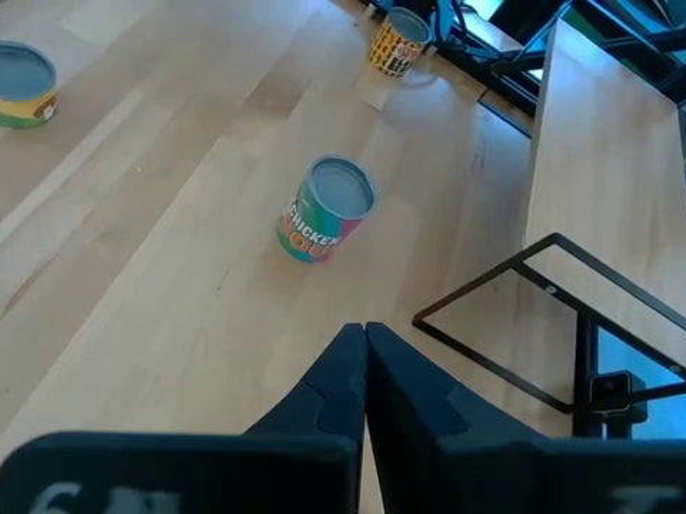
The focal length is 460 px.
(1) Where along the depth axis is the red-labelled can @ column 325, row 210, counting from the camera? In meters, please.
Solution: Around 0.380 m.
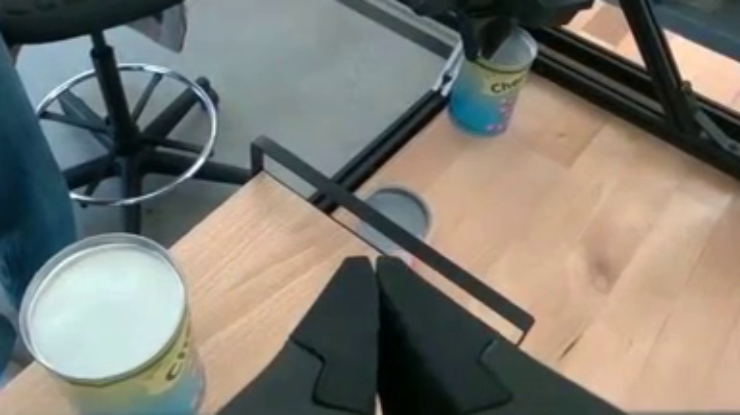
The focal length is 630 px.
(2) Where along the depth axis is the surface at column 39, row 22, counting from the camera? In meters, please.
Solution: Around 0.929 m.
